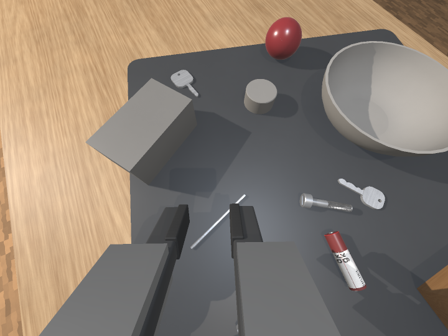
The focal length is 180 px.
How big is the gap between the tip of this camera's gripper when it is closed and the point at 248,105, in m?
0.17

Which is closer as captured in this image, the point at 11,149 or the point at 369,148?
the point at 369,148

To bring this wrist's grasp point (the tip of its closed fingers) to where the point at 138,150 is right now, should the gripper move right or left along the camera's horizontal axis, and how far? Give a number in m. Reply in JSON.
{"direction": "left", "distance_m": 0.071}

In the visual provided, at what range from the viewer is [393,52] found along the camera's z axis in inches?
9.04

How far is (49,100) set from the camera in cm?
24.7

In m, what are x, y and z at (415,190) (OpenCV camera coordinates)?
(0.222, 0.026, 0.211)

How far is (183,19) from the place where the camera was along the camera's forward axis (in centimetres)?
31.4

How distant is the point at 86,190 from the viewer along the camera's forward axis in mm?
204

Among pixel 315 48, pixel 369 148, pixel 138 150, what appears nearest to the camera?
pixel 138 150

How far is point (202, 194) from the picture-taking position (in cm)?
20.4

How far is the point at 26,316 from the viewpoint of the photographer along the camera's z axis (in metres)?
0.16

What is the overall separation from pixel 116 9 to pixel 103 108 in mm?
216

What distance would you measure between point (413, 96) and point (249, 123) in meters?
0.21

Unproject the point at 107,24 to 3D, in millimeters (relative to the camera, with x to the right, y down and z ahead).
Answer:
(-196, -241, 305)

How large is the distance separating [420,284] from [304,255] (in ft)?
0.37

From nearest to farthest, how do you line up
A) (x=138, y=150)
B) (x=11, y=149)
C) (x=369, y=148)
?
(x=138, y=150), (x=369, y=148), (x=11, y=149)

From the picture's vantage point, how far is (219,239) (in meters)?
0.19

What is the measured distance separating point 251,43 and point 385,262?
339 millimetres

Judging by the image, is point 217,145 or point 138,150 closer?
point 138,150

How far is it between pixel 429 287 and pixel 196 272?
0.709 feet

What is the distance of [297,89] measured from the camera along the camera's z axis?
262mm

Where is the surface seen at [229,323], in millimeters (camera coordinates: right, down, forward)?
(5, 139, 162)

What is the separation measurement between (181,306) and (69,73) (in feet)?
1.11

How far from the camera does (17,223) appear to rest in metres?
0.19

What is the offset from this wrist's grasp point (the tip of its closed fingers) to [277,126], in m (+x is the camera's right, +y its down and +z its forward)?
(0.080, -0.081, 0.125)
